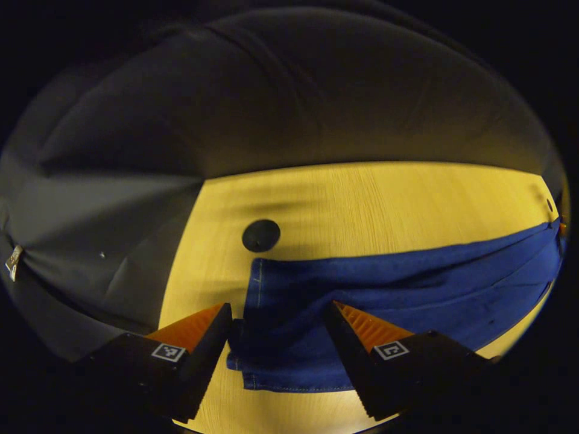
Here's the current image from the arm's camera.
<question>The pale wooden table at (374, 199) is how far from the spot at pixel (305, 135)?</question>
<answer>0.138 metres.</answer>
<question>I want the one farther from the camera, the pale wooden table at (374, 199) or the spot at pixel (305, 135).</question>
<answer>The pale wooden table at (374, 199).</answer>
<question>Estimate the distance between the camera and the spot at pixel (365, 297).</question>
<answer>0.168 metres.</answer>
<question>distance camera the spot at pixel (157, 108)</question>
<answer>0.131 metres.</answer>
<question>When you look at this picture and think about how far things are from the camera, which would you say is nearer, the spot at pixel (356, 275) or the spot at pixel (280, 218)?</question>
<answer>The spot at pixel (356, 275).</answer>
